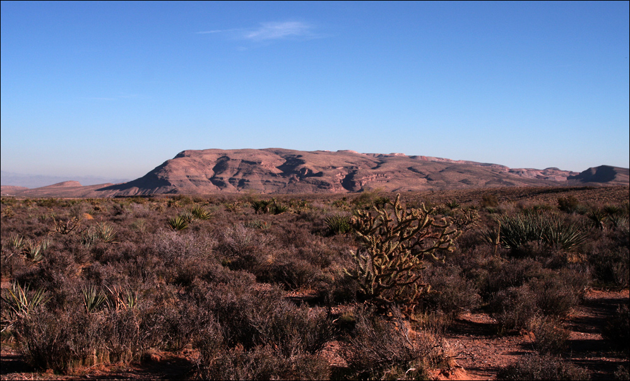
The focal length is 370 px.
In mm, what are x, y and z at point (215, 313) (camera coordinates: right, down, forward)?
(-1304, 1610, 4848)

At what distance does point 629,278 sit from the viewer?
784cm

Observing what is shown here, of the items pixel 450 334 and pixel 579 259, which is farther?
pixel 579 259

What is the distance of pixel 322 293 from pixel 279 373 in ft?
12.0

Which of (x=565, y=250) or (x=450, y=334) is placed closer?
(x=450, y=334)

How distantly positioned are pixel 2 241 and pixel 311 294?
33.4ft

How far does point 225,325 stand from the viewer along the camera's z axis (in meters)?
4.56

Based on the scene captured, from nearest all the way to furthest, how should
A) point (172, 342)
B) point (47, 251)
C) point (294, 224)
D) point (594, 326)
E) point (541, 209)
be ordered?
point (172, 342), point (594, 326), point (47, 251), point (294, 224), point (541, 209)

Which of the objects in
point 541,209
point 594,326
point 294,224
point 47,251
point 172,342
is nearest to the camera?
point 172,342

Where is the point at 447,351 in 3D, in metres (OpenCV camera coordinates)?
(1.36, 1.65, 3.79)

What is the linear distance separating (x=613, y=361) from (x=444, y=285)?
7.87ft

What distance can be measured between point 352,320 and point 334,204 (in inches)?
888

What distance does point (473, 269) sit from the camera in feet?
25.5

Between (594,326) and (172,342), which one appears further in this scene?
(594,326)

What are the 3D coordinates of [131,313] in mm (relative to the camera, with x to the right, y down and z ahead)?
(-2229, 1500, 4492)

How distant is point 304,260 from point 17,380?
566 centimetres

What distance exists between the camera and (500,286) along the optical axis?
6.86 metres

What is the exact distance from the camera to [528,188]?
51.2 metres

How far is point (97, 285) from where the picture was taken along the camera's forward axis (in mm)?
6797

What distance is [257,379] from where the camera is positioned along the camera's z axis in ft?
10.2

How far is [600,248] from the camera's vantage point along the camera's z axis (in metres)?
9.77

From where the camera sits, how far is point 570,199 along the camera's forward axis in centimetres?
2308

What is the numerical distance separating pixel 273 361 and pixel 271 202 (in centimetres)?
1892
